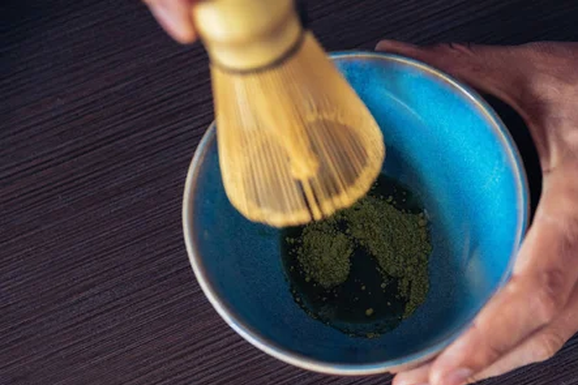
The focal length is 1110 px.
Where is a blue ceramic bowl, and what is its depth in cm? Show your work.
Location: (418, 159)
Edges: (219, 313), (512, 144)
Size in the image = sqrt((512 - 219)**2 + (313 - 144)**2) = 338 px
Physical size ~ 12.2 cm
Depth = focal length * physical size / size in the image = 1110 * 12.2 / 338 = 40.1 cm
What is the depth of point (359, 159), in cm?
38.5
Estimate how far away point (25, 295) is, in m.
0.443
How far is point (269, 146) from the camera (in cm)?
35.5
